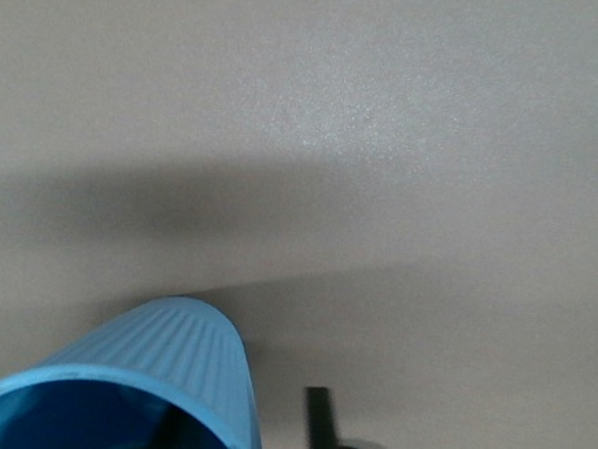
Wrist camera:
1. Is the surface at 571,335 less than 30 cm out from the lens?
Yep.
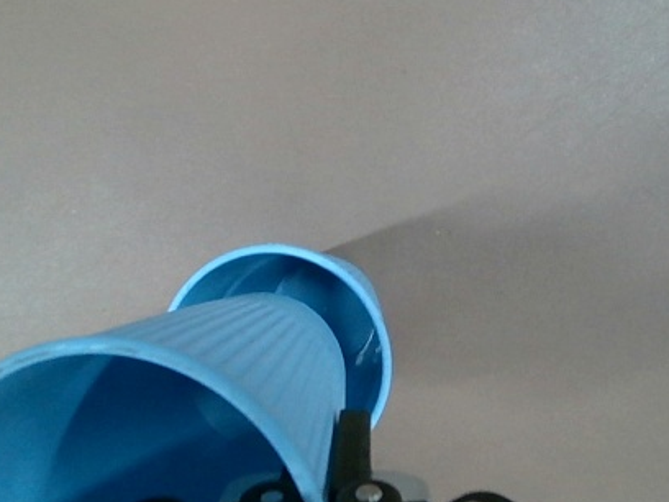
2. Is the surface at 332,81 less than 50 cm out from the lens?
Yep.
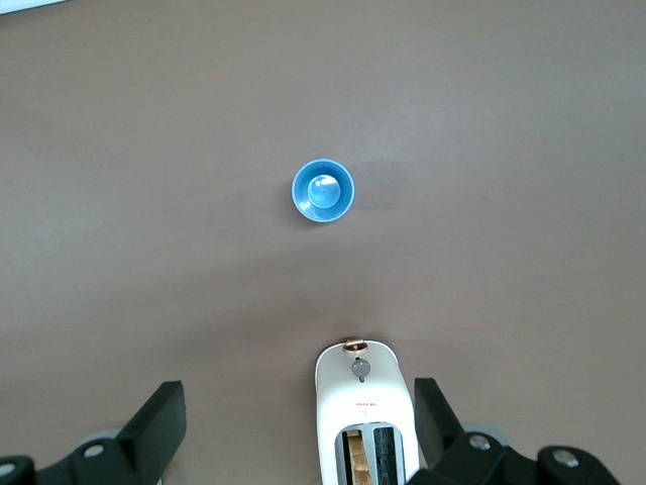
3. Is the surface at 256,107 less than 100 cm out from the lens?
Yep.
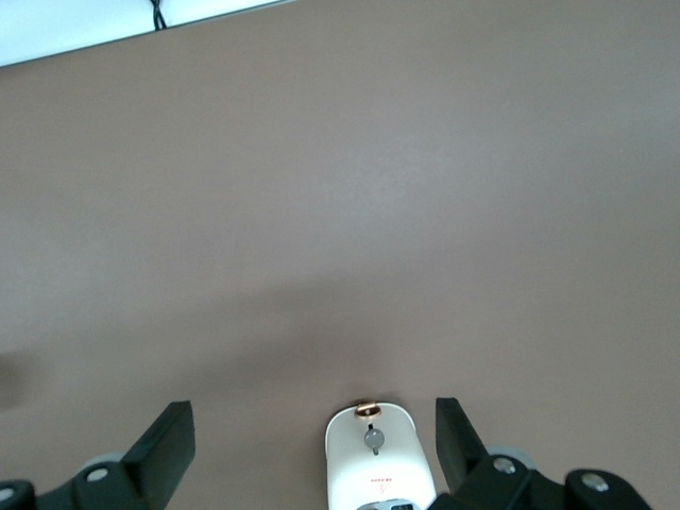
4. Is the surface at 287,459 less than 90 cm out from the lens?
Yep.
